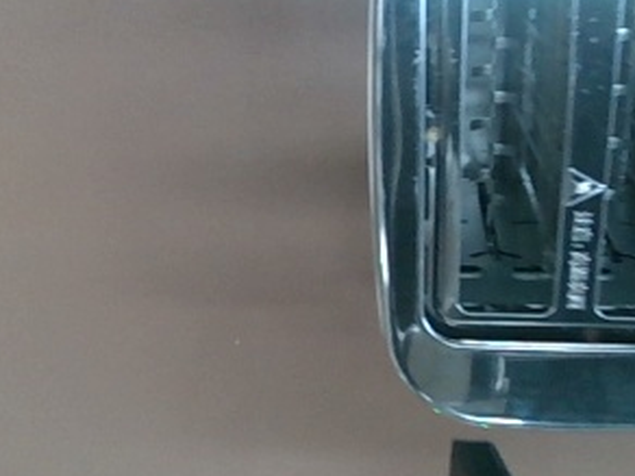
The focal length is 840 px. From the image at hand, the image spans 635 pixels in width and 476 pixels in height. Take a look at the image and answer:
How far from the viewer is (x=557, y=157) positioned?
31.4 centimetres

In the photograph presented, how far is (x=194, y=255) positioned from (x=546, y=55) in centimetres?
29.5

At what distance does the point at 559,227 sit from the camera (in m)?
0.320

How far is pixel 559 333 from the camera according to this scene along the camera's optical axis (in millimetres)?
336

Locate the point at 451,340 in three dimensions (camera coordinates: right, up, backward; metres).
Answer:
(0.052, -0.039, -0.341)

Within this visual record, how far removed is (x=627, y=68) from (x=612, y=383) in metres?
0.124

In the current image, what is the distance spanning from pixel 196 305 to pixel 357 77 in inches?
7.31

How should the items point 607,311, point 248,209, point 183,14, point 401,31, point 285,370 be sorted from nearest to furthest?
point 401,31 < point 607,311 < point 183,14 < point 248,209 < point 285,370

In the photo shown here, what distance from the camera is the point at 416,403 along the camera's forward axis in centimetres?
56.7

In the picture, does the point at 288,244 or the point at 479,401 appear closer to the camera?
the point at 479,401

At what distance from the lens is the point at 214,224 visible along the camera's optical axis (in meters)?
0.530

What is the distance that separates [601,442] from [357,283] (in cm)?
18.9

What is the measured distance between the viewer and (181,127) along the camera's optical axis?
50.6 cm

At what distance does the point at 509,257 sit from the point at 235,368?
25.5cm

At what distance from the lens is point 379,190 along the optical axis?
1.060 feet

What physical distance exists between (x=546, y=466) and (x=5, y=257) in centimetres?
38.4

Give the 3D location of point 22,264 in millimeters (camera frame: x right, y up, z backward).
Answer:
(-198, -17, -557)

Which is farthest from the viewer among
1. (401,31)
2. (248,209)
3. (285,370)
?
(285,370)

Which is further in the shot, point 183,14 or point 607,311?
point 183,14

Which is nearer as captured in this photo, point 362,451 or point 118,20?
point 118,20

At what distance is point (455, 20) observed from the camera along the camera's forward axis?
11.50 inches

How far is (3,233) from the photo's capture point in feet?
1.802

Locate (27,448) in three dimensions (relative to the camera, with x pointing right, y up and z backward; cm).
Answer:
(-21.3, -15.3, -61.9)
